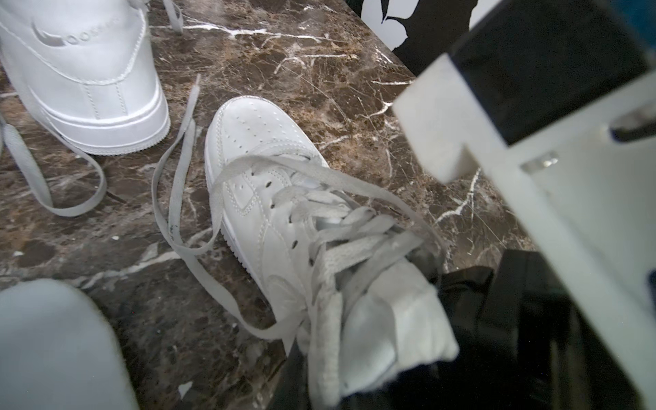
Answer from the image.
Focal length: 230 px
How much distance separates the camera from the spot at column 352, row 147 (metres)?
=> It's 0.277 m away.
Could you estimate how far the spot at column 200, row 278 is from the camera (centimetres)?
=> Approximately 16.3 cm.
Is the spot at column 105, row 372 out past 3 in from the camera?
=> Yep
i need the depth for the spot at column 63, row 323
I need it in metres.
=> I'd say 0.123 m.
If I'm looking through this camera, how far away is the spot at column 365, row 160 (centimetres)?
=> The depth is 27.5 cm.
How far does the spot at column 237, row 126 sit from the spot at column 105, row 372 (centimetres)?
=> Roughly 14.9 cm in a straight line.
